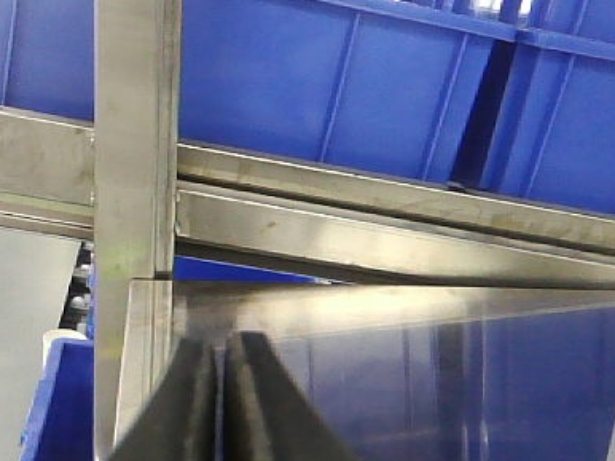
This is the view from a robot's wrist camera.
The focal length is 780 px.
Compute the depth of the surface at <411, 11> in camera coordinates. 69.0 cm
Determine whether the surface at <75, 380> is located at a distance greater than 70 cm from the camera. yes
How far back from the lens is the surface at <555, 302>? 65.7 cm
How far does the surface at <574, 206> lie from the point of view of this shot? 78.8 cm
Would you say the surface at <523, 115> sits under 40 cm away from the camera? no
